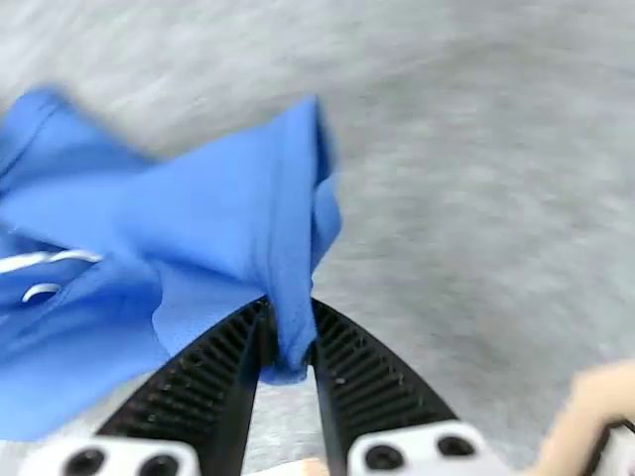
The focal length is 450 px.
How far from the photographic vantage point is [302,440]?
287 mm

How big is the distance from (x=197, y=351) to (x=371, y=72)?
20.2 cm

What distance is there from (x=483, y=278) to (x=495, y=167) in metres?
0.065

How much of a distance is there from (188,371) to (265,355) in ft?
0.100

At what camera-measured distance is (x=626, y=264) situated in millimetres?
264

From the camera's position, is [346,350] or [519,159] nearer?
[346,350]

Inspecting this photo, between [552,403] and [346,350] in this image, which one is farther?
[552,403]

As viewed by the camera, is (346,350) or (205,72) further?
(205,72)

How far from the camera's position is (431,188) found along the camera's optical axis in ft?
0.862

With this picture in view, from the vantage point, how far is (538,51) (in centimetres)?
25.0

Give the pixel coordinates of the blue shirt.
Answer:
(179, 229)

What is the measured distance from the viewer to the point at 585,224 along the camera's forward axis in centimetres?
26.2

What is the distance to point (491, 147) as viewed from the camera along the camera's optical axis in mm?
258

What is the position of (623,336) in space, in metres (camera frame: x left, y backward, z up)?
(-0.191, -0.270, -0.062)

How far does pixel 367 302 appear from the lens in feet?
0.898

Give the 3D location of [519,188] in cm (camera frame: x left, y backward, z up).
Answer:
(-12.4, -26.1, 2.6)

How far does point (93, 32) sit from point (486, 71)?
0.733ft

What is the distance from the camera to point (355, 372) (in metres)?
0.098
